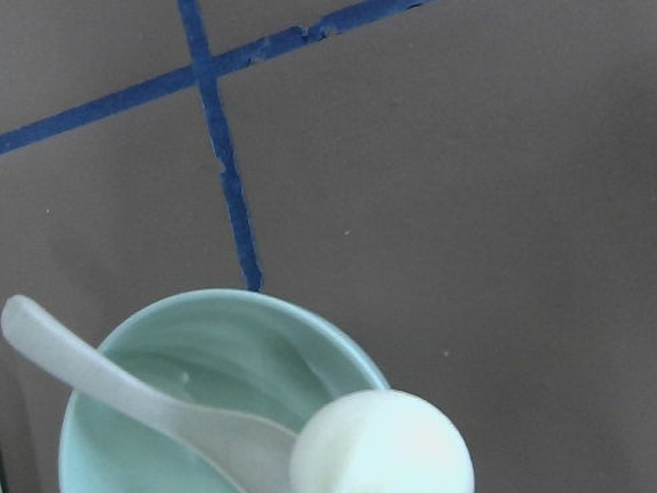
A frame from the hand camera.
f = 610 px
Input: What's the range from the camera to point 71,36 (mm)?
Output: In camera coordinates, point 71,36 has a depth of 298 millimeters.
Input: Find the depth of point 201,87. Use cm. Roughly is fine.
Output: Point 201,87 has a depth from the camera of 28 centimeters.
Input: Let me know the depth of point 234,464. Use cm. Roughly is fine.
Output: The depth of point 234,464 is 25 centimeters.
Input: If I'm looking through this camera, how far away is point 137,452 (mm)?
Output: Point 137,452 is at a depth of 252 millimeters.
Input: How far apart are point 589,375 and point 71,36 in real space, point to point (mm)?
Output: distance from point 589,375 to point 71,36 is roughly 280 millimeters
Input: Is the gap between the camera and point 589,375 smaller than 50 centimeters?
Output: Yep.
